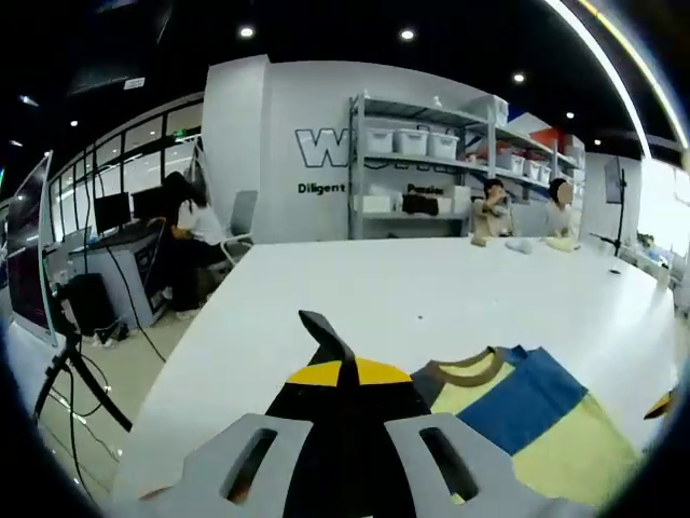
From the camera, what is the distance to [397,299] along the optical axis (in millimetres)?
510

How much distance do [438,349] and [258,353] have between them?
30.1 cm

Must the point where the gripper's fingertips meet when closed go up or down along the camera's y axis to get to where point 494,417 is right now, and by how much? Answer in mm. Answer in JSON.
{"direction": "down", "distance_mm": 149}

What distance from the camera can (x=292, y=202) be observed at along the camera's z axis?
2451 mm

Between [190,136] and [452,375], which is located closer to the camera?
[452,375]

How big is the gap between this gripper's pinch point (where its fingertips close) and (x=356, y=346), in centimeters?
25.6

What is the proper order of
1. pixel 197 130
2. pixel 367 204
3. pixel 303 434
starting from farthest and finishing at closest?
1. pixel 197 130
2. pixel 367 204
3. pixel 303 434

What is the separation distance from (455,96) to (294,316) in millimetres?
3352

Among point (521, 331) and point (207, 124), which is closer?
point (521, 331)

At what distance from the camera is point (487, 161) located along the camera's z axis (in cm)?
207.2

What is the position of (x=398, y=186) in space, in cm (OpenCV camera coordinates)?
(56.9, -86.7, 259.4)

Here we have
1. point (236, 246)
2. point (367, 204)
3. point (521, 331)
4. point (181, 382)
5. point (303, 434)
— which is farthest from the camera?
point (367, 204)

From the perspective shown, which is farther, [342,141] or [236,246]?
[342,141]

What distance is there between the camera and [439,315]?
441 mm

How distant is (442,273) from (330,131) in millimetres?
2241

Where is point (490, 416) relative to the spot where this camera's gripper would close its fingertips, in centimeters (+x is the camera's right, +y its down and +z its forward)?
(17.9, 14.7, 7.4)

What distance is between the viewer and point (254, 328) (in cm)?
39.8

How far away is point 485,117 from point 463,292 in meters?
2.57

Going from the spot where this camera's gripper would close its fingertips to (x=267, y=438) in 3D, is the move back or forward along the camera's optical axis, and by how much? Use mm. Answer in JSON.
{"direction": "back", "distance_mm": 74}

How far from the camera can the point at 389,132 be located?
6.089ft

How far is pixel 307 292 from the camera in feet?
1.77

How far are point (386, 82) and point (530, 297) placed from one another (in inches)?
109.69

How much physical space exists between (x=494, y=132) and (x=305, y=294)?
2661 mm

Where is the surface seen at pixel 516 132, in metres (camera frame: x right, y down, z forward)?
(2.073, -1.579, 1.961)

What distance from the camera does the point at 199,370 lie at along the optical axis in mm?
275

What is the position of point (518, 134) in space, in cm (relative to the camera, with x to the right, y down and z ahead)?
(209.5, -155.9, 197.3)

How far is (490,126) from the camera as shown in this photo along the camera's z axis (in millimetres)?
1888
